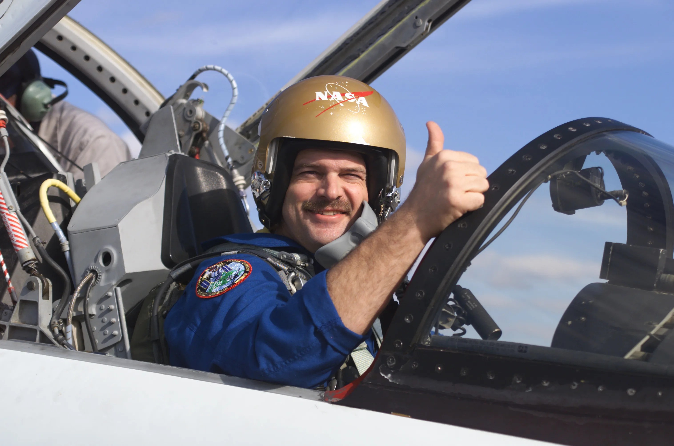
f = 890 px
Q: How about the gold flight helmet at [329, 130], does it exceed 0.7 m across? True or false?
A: false
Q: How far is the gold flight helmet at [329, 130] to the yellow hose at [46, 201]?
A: roughly 0.58 m
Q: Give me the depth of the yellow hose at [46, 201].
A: It's 1.73 m away.
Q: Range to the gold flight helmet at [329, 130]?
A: It's 1.61 m away.
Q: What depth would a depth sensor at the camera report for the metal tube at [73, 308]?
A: 1.59 m from the camera.
